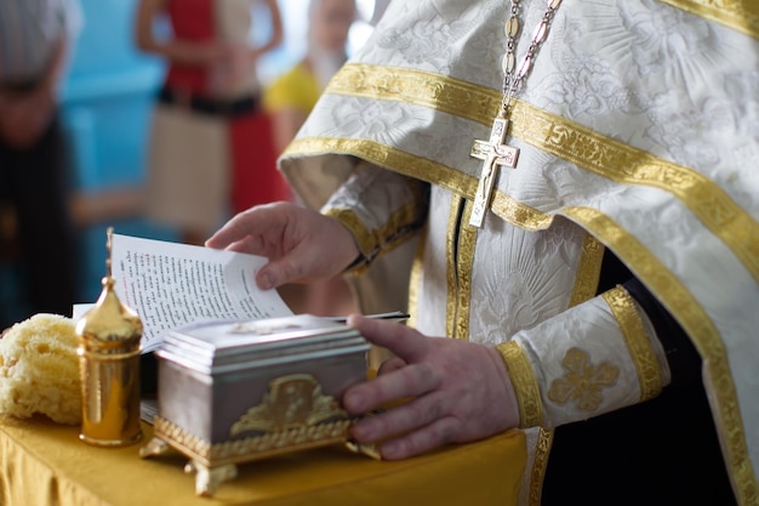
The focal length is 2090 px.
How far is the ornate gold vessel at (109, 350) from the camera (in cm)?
153.5
